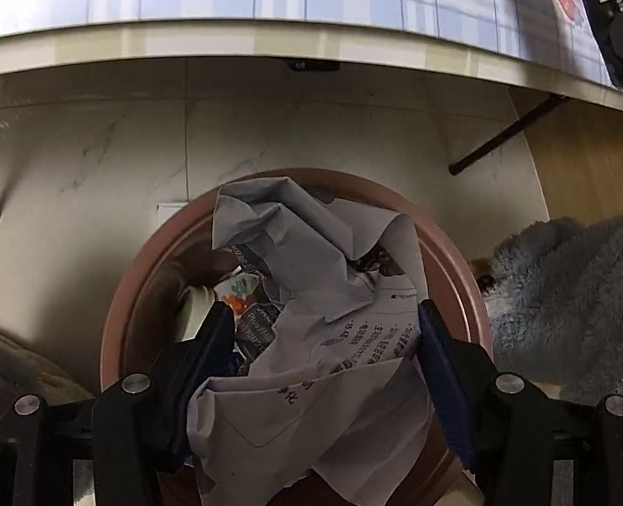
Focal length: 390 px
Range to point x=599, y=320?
25.1 centimeters
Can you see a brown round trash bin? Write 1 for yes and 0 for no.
1
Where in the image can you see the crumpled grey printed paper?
x=324, y=344
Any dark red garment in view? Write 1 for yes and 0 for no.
0
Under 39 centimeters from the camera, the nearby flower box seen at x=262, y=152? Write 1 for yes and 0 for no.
nearby flower box not visible
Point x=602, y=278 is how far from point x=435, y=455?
20.0 centimeters
